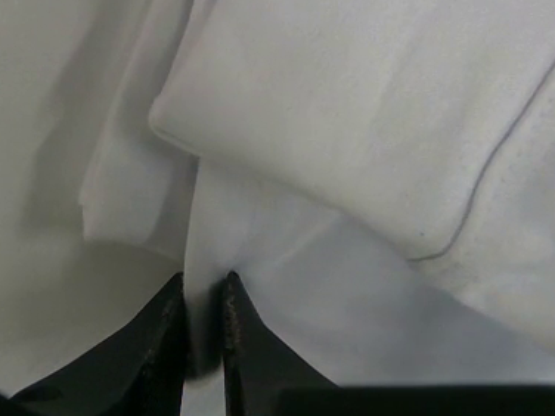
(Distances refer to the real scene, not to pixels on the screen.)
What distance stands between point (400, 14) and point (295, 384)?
88 millimetres

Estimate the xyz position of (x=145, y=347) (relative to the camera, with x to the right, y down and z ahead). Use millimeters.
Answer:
(-22, 23, 94)

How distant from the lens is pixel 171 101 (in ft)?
0.39

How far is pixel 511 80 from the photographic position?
14.5cm

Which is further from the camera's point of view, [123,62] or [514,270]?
[514,270]

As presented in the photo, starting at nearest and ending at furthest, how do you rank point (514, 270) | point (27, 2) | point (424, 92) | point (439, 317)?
point (27, 2)
point (424, 92)
point (514, 270)
point (439, 317)

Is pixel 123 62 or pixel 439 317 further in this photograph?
pixel 439 317

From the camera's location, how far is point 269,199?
0.14 meters

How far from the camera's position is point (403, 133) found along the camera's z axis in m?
0.14

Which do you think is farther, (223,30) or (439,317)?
(439,317)

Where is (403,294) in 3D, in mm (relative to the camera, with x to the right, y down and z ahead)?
(37, 26, 175)

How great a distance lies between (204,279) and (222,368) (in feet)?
0.10

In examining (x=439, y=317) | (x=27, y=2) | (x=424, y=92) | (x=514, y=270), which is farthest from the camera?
(x=439, y=317)

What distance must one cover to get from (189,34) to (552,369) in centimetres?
19.1

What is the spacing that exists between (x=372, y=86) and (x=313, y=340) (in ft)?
0.25

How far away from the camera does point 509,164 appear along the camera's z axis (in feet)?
0.49

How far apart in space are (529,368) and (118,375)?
186 millimetres

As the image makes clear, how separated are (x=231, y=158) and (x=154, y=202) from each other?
0.071ft

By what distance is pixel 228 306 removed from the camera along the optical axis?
0.390 ft

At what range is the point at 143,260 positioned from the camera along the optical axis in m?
0.14

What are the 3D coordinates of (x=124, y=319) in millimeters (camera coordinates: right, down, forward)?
(-39, 28, 144)

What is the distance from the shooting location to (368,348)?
0.589 feet

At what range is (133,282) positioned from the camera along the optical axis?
141mm
